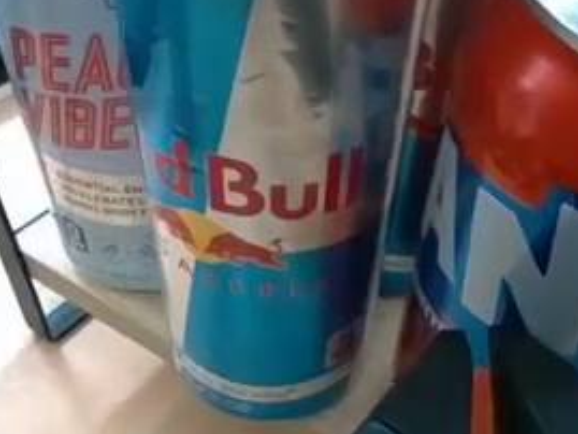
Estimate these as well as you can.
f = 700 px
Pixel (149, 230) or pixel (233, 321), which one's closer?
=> pixel (233, 321)
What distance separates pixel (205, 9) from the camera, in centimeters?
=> 10.9
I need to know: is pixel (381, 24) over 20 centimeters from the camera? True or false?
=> false
